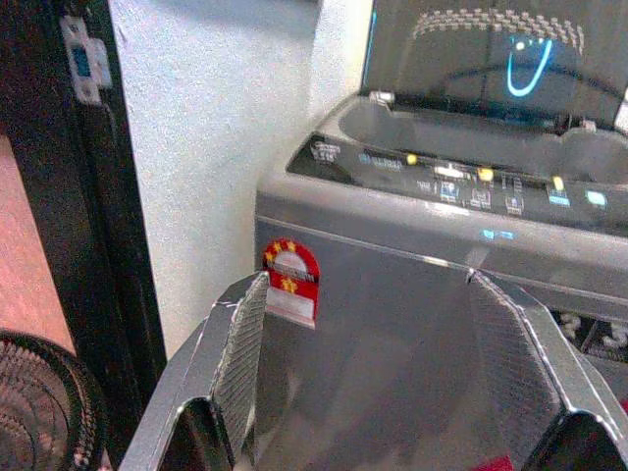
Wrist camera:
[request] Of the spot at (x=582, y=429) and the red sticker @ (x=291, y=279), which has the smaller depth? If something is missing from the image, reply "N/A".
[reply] The spot at (x=582, y=429).
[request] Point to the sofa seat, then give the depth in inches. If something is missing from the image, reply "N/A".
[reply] N/A
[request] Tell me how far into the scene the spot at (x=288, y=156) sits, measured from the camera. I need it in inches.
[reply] Approximately 16.8 in.
